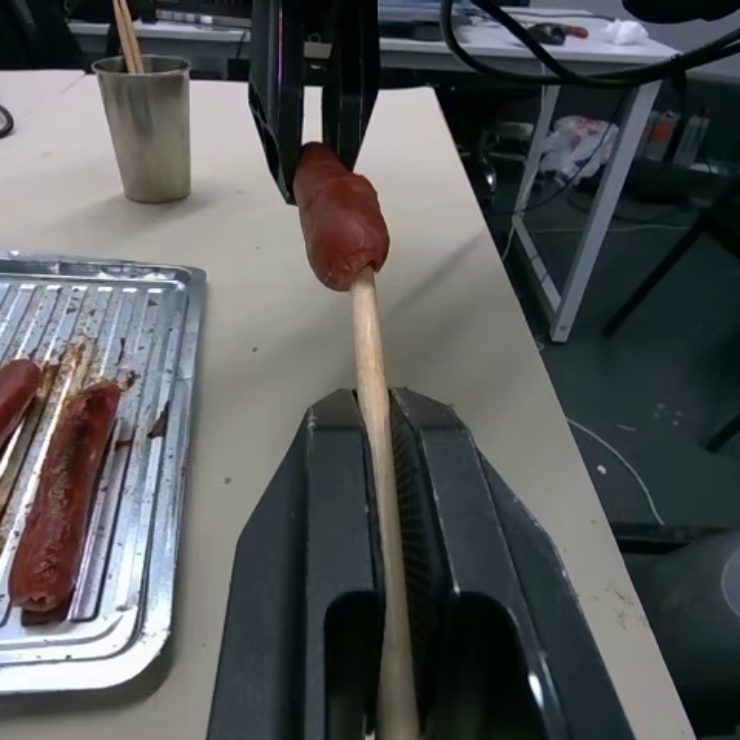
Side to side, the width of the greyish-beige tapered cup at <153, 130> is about 5.1 cm.
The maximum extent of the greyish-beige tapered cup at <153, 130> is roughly 8.2 cm.
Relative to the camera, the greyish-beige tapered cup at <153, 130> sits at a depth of 39.1 cm.
